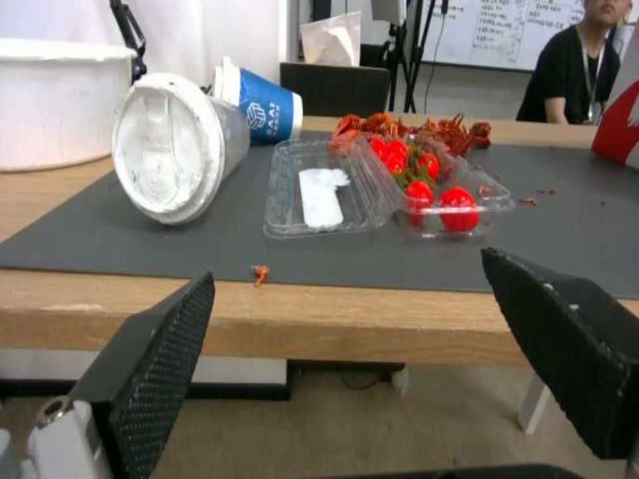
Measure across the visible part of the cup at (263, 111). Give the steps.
True span: about 12.6 cm
Opposite edges: (214, 85), (299, 130)
Span in the image = sqrt((299 - 214)^2 + (130 - 85)^2) = 96 px
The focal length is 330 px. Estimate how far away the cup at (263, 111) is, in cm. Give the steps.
Depth = focal length * true span / span in the image = 330 * 12.6 / 96 = 43.3 cm
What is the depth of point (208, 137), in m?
0.250
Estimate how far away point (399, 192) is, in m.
0.266
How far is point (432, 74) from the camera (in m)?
2.492
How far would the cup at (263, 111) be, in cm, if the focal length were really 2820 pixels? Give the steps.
Depth = focal length * true span / span in the image = 2820 * 12.6 / 96 = 370.1 cm
